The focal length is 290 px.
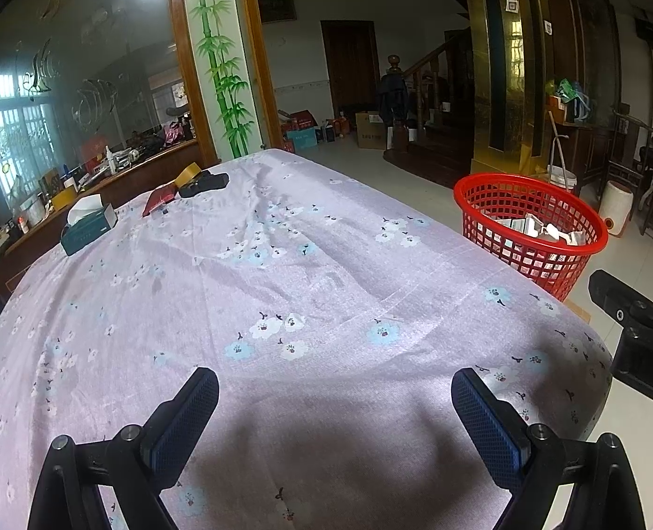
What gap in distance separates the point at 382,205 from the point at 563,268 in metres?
0.232

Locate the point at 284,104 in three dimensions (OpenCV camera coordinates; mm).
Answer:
(-659, -2504, 3975)

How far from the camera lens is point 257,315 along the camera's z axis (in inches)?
9.27

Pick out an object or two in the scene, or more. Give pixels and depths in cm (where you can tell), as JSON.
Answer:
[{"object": "dark tissue box", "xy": [89, 232]}, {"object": "lilac flowered cloth", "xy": [291, 446], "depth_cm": 13.9}, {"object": "red packet", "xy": [159, 200], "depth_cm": 56.4}, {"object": "counter", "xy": [319, 276], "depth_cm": 26.4}]

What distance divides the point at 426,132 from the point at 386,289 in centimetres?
318.9

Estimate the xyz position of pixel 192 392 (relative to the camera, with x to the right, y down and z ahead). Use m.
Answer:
(-0.048, 0.044, 0.087)

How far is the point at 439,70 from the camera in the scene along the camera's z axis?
2.628m

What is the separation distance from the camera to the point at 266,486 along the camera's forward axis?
119 millimetres

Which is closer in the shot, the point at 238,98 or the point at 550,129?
the point at 238,98

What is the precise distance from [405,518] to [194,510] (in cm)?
11.6

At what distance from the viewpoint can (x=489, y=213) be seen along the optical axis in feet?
1.239

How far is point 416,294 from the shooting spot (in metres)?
0.221

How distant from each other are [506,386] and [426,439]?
2.31 inches

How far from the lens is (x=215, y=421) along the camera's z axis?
0.519ft

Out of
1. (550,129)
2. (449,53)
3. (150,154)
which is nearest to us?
(150,154)

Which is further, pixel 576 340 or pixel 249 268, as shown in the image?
pixel 249 268

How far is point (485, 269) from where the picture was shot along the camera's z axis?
0.743 feet

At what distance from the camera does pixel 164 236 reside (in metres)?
0.422
